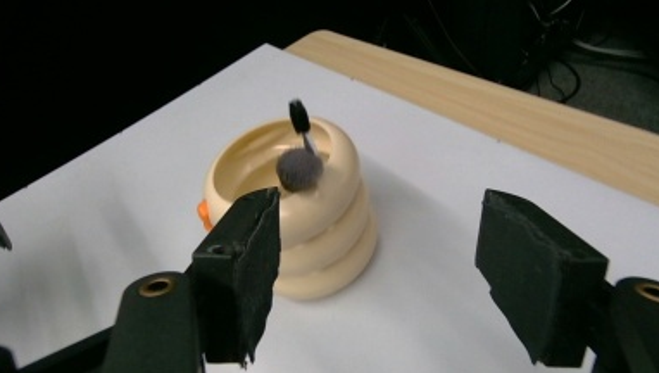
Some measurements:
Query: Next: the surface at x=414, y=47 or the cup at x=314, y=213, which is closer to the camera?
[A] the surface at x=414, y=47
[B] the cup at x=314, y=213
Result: [B]
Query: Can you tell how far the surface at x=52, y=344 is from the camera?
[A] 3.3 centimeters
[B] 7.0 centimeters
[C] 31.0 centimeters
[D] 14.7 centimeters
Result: [C]
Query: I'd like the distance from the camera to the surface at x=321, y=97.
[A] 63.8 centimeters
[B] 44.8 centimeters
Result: [B]
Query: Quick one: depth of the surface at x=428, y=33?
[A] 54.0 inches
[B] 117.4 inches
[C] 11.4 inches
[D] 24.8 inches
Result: [A]
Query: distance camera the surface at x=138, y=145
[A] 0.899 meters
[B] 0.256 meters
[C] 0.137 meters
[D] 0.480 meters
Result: [D]
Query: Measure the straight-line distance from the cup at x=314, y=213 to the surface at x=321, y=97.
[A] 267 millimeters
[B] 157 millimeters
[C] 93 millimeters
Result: [A]
